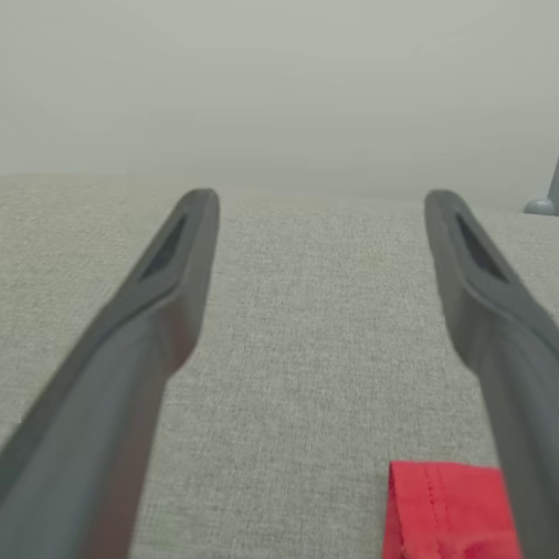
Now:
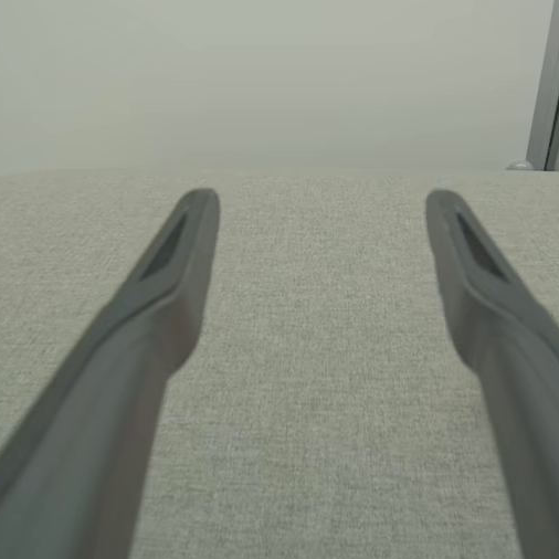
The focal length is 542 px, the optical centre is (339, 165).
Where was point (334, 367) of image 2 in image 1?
[355, 447]
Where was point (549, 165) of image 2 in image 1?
out of view
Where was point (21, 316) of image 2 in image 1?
[7, 350]
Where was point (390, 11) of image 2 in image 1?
[420, 33]
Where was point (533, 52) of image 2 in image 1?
out of view
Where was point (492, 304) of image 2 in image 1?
on the gripper
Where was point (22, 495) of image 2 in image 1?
on the gripper
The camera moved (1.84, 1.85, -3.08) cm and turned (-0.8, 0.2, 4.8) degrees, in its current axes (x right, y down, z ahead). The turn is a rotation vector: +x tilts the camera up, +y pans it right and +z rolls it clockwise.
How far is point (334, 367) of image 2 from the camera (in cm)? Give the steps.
Match in image 1: (355, 447)
Lens distortion: small
Corrected for the turn = (355, 447) rotated by (0.8, -0.2, -4.8) degrees = (376, 435)
Disparity in y = 435 − 367 = 68 px
Pixels from centre = 435 − 165 = 270 px
Depth = (focal length × move down − pixels from centre × move ahead) ÷ disparity = (542 × 1.85 − 270 × (-3.08)) ÷ 68 = (1002.7 − (-831.6)) ÷ 68 = 1834.3 ÷ 68 = 27.0 cm
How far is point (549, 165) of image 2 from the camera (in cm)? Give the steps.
Match in image 1: out of view, so can't triangulate
Depth ≈ 81.4 cm
